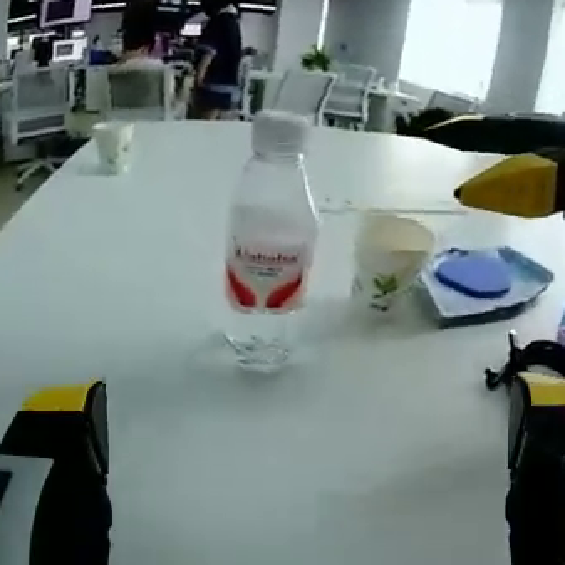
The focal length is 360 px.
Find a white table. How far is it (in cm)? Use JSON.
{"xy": [145, 324], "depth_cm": 27.1}
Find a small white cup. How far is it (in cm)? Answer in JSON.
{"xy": [113, 143], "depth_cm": 52.9}
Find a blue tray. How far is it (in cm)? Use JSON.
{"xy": [485, 280], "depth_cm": 36.6}
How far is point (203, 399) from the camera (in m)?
0.22
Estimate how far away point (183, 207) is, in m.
0.47
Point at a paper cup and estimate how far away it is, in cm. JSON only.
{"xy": [389, 264], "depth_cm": 28.4}
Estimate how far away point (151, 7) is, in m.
2.49
